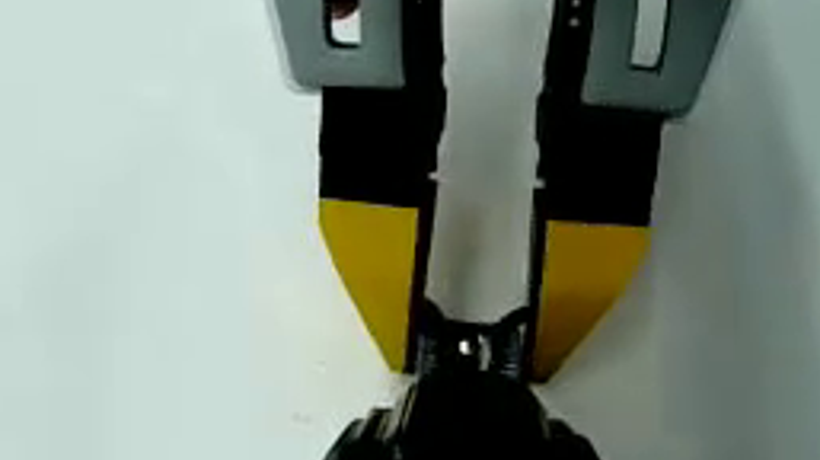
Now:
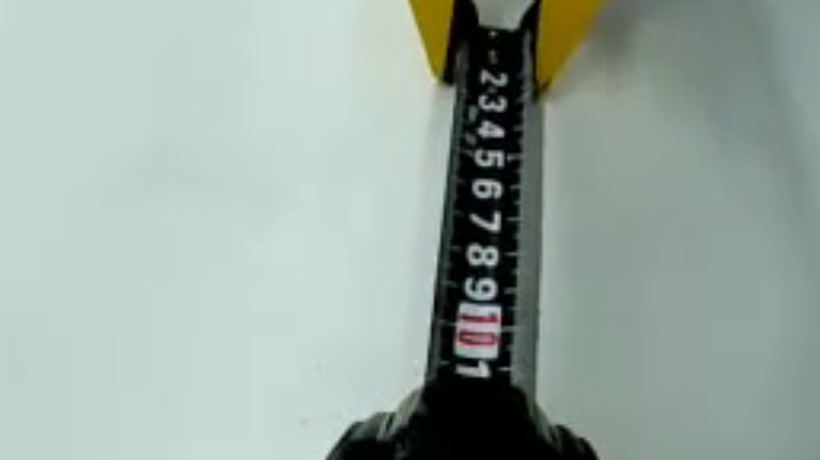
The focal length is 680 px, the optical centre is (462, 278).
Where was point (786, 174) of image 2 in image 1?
[765, 164]
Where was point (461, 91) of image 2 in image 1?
moved
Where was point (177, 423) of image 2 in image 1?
[159, 437]
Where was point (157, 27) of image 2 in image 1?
[127, 34]
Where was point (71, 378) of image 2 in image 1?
[52, 396]
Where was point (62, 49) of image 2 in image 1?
[31, 60]
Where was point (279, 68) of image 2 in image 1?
[250, 73]
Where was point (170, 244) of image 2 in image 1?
[146, 256]
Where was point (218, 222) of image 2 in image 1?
[193, 232]
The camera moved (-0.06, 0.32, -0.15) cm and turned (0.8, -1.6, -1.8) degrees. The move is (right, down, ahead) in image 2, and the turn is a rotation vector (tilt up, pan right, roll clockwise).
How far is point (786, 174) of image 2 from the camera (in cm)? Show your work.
Same point in image 1: (765, 164)
Lens distortion: too large to triangulate
Depth ~ 20.2 cm
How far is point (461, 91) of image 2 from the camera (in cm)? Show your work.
Same point in image 1: it moved, so can't triangulate
Depth ~ 19.8 cm
